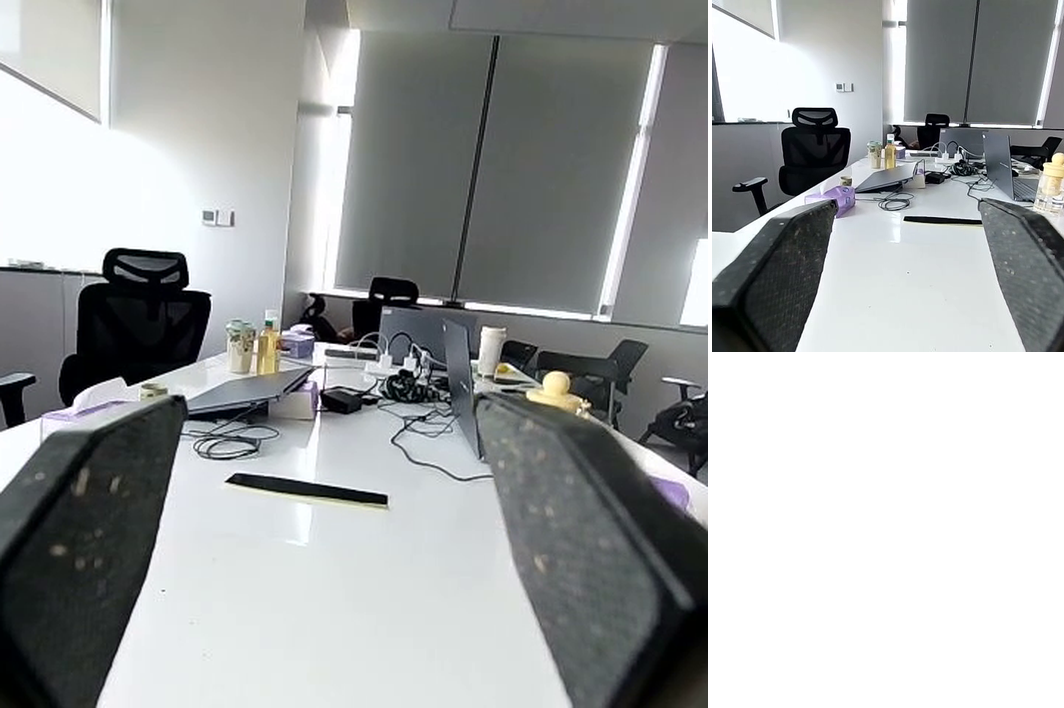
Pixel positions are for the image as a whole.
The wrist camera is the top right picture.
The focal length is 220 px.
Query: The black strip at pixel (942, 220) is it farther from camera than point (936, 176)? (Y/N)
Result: N
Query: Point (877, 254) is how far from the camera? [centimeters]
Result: About 44.7 cm
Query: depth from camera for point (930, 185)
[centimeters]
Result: About 95.7 cm
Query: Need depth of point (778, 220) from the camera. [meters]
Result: About 0.071 m
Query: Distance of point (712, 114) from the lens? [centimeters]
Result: About 164.0 cm
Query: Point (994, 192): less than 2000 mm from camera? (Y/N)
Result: Y
